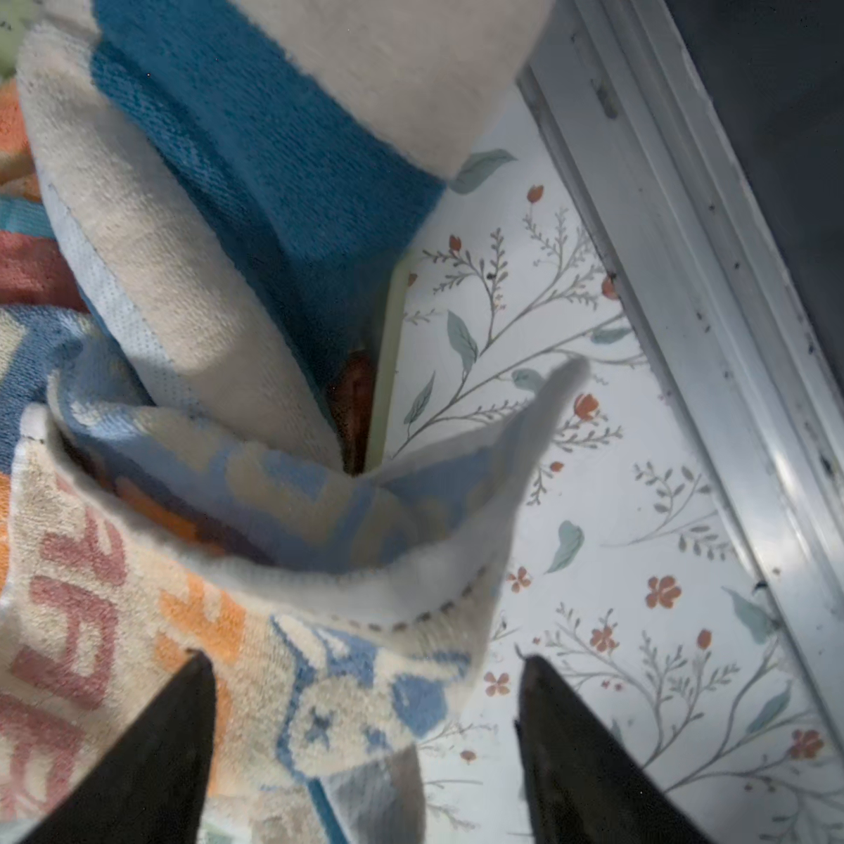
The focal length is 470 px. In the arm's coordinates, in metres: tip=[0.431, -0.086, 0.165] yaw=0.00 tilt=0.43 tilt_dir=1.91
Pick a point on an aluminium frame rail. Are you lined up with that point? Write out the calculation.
Aluminium frame rail: pixel (742, 366)
Spot straight below the gripper: (377, 630)
Offset right in the image ≈ 0.170 m
Offset up in the image ≈ 0.063 m
Image right, in the arm's axes = (cos(yaw), sin(yaw)) = (cos(0.00), sin(0.00)) = (1.000, 0.000)
Image up, in the arm's axes = (-sin(yaw), cos(yaw)) = (0.000, 1.000)
Move = offset right · image right + offset up · image up = 0.170 · (1.000, 0.000) + 0.063 · (0.000, 1.000) = (0.170, 0.063) m
Target = tip + move = (0.431, -0.086) + (0.170, 0.063) = (0.601, -0.023) m
Length of the move = √(0.170² + 0.063²) = 0.181 m
Lined up (within 0.02 m)? 0.181 ≥ 0.02, so no
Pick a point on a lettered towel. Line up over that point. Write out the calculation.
Lettered towel: pixel (47, 584)
Spot straight below the gripper: (377, 630)
Offset right in the image ≈ -0.133 m
Offset up in the image ≈ -0.017 m (as if seen from straight overhead; perspective puts the point's pixel above the landing spot)
Image right, in the arm's axes = (cos(yaw), sin(yaw)) = (cos(0.00), sin(0.00)) = (1.000, 0.000)
Image up, in the arm's axes = (-sin(yaw), cos(yaw)) = (0.000, 1.000)
Move = offset right · image right + offset up · image up = -0.133 · (1.000, 0.000) + (-0.017) · (0.000, 1.000) = (-0.133, -0.017) m
Target = tip + move = (0.431, -0.086) + (-0.133, -0.017) = (0.298, -0.103) m
Length of the move = √((-0.133)² + (-0.017)²) = 0.134 m
Lined up to begin with (within 0.02 m)? 0.134 ≥ 0.02, so no
